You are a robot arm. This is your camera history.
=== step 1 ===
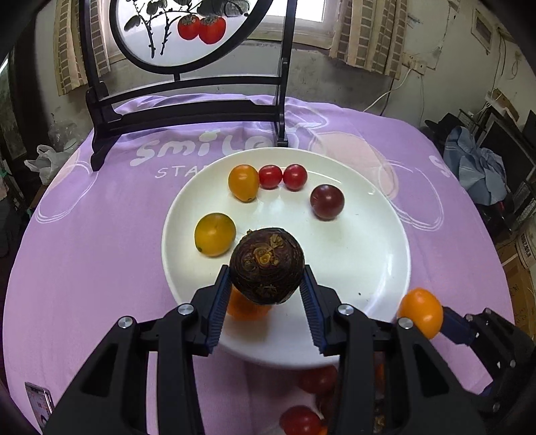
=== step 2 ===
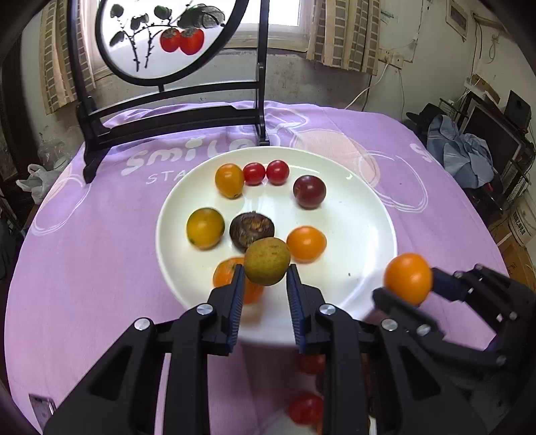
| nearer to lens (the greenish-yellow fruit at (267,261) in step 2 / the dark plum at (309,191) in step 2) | the greenish-yellow fruit |
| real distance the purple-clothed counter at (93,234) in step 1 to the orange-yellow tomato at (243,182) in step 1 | 20.7 cm |
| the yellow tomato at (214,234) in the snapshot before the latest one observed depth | 17.6 cm |
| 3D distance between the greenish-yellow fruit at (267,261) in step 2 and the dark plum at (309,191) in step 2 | 14.1 cm |
